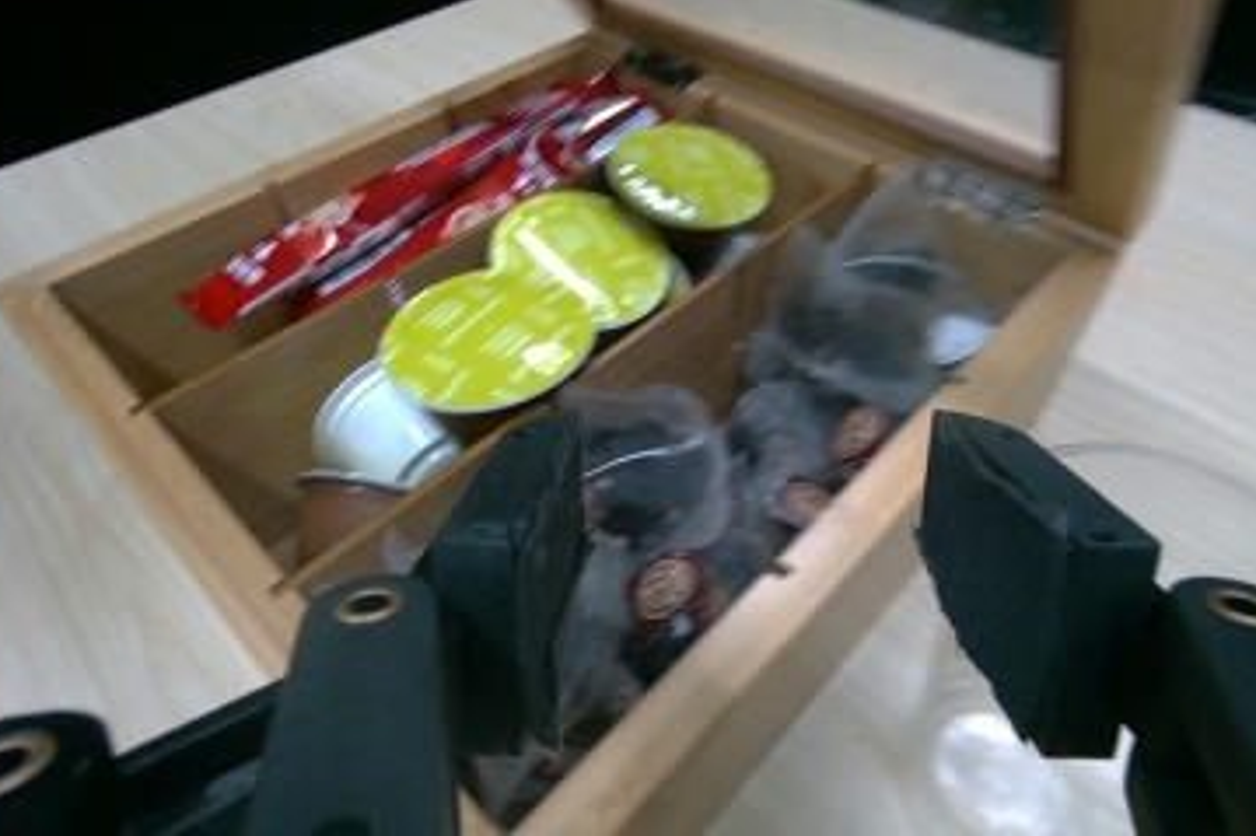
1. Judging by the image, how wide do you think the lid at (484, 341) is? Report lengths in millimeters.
about 52 mm
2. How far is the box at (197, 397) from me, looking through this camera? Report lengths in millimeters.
about 187 mm
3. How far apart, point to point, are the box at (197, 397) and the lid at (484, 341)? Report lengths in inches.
about 2.9 in
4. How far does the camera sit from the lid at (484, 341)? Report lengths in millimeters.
about 184 mm
